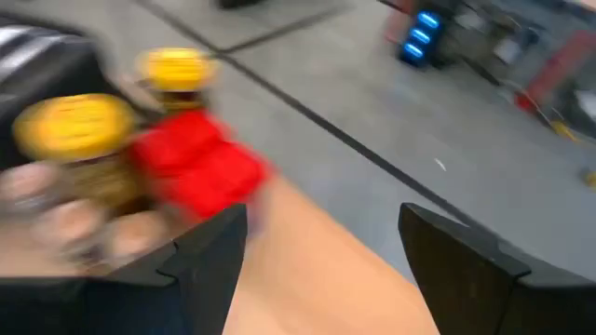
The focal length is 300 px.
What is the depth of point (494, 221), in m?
1.56
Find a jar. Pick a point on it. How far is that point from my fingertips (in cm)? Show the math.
Where the fingertips would meet: pixel (325, 218), depth ≈ 10.9 cm
Jar: pixel (177, 69), depth ≈ 23.8 cm
Ahead = object depth - fingertip depth = 23.8 - 10.9 = 12.9 cm
Right of the fingertips ≈ -10.5 cm
Down from the fingertips ≈ -9.6 cm
Distance = √(ahead² + right² + down²) = √(12.9² + (-10.5)² + (-9.6)²) = 19.2 cm
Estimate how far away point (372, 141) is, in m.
1.78
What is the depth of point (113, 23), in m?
2.15
